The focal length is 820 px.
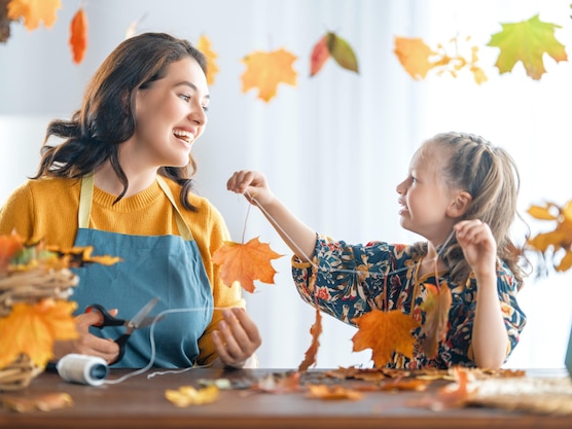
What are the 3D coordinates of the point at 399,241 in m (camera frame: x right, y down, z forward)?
(0.40, 0.09, 2.87)

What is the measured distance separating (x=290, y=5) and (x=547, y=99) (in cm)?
98

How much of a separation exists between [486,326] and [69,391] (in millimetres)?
676

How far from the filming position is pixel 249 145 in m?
3.03

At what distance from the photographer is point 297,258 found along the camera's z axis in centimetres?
170

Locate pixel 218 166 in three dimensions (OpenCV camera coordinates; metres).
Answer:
(-0.25, -0.18, 3.04)

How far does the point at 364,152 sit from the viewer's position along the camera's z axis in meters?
2.96

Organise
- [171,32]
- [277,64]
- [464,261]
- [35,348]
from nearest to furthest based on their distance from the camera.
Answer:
[35,348]
[464,261]
[277,64]
[171,32]

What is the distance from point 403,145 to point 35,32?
1.46 m

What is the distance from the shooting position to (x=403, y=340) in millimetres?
1434

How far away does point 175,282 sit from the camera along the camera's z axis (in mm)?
1730

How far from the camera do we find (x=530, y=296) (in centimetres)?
276

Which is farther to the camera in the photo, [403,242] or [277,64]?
[403,242]

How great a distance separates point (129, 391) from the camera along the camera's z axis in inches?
44.5

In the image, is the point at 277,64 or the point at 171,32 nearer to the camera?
the point at 277,64

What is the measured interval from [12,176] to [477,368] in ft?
6.39

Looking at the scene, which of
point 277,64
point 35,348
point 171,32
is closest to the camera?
point 35,348

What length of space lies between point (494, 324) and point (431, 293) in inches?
4.5

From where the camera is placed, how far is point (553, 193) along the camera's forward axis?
278 cm

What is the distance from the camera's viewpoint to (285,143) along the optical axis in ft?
9.89

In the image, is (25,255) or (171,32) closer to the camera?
(25,255)

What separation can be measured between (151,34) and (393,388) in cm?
110

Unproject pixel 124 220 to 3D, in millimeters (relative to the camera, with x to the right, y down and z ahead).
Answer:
(-351, 13, 1795)
